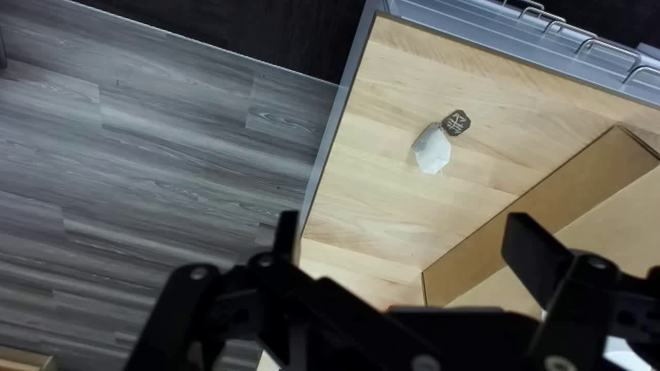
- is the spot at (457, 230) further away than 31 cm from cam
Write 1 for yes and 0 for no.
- 1
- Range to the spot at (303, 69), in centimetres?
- It's about 127.8 cm away.
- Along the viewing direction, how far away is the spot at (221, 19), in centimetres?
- That's 120.5 cm.
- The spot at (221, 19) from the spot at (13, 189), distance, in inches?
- Roughly 50.8 in.
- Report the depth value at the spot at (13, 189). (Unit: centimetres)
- Maybe 168.3 cm.
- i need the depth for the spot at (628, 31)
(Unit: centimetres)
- Roughly 113.6 cm.
